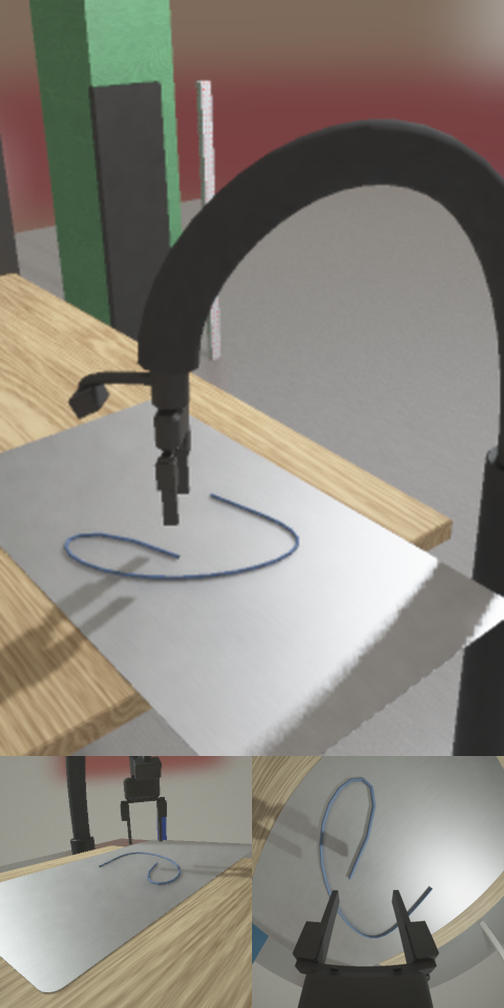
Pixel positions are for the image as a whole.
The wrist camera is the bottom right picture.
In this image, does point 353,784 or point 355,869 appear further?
point 355,869

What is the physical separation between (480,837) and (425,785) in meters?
0.120

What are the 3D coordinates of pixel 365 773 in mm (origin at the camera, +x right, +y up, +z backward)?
(-11, 128, -120)

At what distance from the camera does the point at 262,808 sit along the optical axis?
0.393 ft

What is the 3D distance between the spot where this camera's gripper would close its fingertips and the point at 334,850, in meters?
0.074

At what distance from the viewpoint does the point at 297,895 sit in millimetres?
192

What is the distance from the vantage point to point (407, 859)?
0.177 meters

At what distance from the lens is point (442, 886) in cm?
20.2

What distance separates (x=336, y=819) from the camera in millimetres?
145

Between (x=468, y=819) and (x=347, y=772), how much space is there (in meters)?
0.176

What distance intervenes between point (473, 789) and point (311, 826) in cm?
23.8

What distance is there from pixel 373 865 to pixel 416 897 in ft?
0.287

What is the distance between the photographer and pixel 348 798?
13.4 centimetres

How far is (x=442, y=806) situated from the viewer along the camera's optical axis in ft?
0.472

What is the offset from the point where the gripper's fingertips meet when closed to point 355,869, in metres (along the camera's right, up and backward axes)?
(-0.017, 0.032, -0.034)

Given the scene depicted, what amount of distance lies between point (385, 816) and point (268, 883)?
0.716ft

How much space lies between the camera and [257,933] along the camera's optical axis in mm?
1206

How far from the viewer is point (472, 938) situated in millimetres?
1798

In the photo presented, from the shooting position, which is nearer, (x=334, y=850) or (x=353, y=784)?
(x=353, y=784)

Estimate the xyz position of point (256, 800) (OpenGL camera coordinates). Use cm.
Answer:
(-17.6, 12.4, -11.1)

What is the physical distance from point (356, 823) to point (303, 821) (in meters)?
0.071

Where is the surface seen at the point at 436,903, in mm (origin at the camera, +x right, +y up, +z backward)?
(103, -38, -218)
